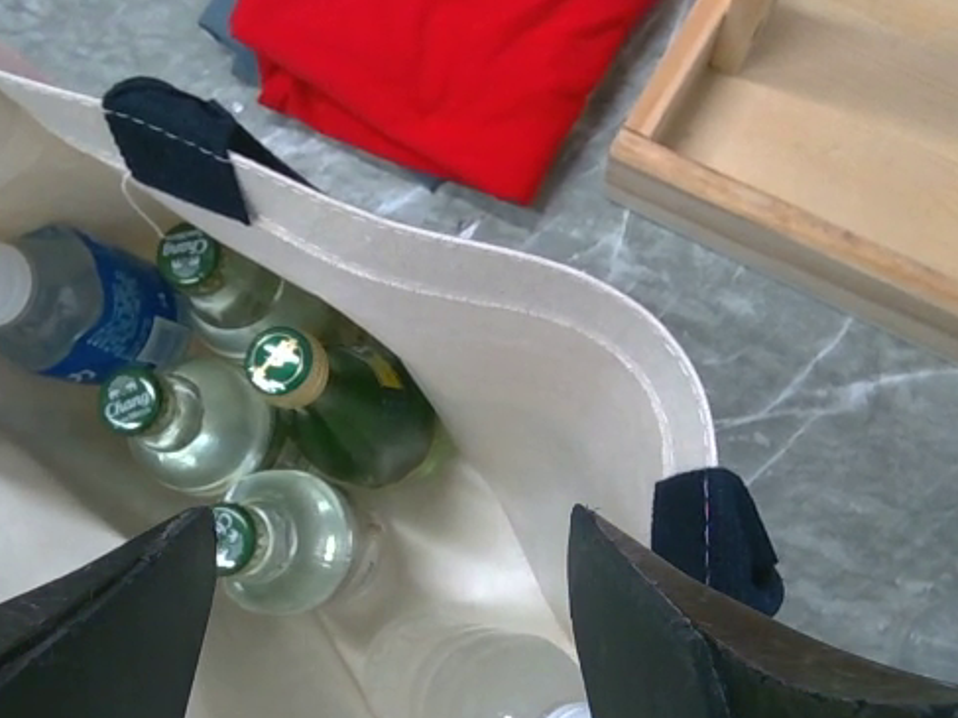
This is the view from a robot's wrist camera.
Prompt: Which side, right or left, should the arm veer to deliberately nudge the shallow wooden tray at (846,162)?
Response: Right.

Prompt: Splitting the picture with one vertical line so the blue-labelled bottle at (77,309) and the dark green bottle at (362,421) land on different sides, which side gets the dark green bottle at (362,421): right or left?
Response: Right.

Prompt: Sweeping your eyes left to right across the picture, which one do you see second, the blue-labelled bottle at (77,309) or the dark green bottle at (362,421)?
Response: The dark green bottle.

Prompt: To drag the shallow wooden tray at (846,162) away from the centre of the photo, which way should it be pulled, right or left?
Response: Right.

